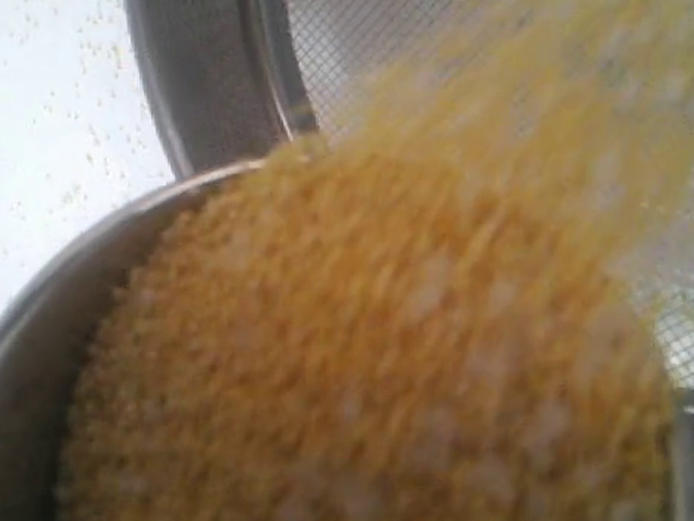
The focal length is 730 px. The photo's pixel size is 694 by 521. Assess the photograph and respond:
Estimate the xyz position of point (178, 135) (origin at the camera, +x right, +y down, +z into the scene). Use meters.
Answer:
(-0.043, -0.032, 0.183)

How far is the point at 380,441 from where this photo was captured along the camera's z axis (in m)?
0.081

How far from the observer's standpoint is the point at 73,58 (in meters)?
0.290

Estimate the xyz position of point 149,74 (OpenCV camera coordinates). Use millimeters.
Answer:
(-49, -46, 179)

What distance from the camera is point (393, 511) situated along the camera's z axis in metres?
0.076

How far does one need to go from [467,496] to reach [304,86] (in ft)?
0.512

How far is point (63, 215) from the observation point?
13.43 inches

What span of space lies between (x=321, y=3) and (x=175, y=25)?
0.042m

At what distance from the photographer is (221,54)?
7.53 inches

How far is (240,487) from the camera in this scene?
0.080 meters

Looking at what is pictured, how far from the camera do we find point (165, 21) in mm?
177

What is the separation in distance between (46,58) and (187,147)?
0.155 m

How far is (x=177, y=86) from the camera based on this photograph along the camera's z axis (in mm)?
182

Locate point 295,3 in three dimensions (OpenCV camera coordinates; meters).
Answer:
(-0.014, -0.072, 0.202)

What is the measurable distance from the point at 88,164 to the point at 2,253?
0.382ft

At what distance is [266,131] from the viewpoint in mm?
202

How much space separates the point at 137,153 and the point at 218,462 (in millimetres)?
227

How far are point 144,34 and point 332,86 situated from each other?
5.6cm
